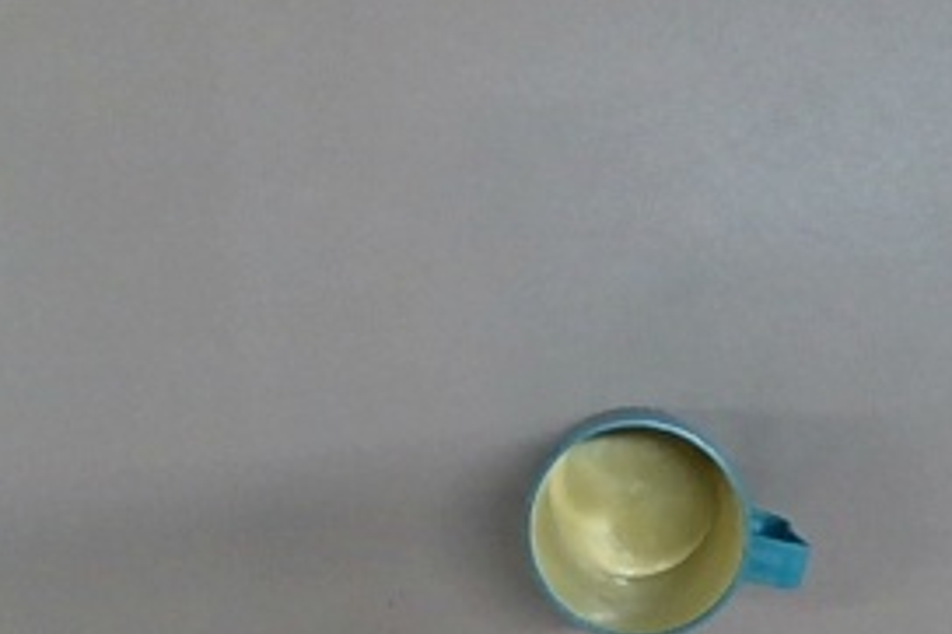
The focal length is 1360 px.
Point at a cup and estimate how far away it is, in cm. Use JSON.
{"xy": [649, 534], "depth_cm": 57.8}
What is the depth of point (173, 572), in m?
0.59
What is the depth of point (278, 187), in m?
0.57
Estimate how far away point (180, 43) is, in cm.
56.1
